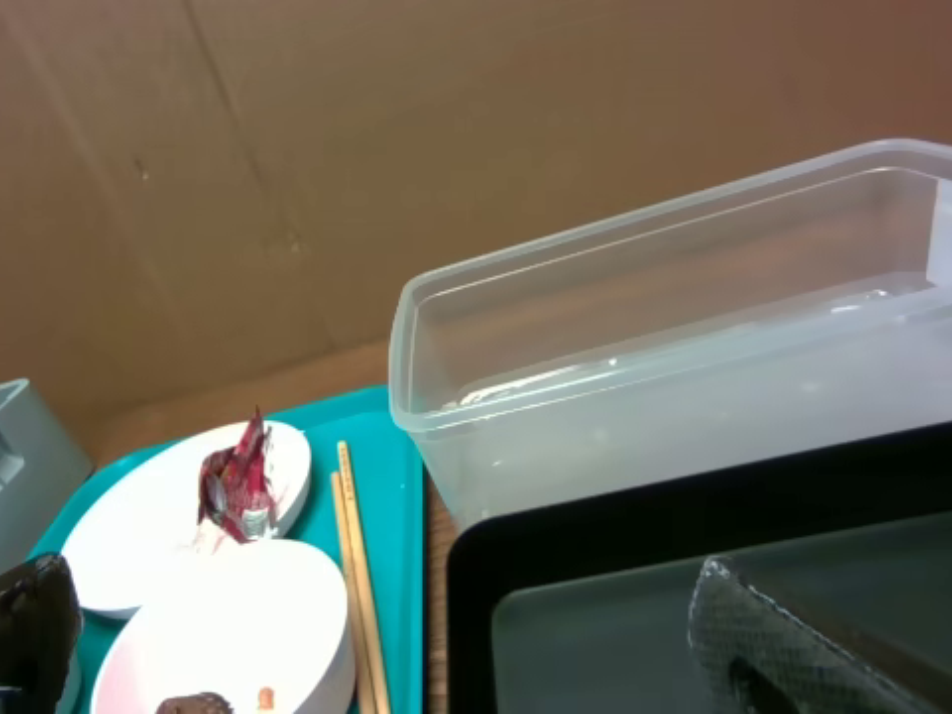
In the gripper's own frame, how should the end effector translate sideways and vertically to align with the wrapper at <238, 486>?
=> left 9.5 centimeters, down 18.3 centimeters
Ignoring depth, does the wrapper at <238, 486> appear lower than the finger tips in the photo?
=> no
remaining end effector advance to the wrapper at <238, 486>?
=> approx. 27.6 centimeters
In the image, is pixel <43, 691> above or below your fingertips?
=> below
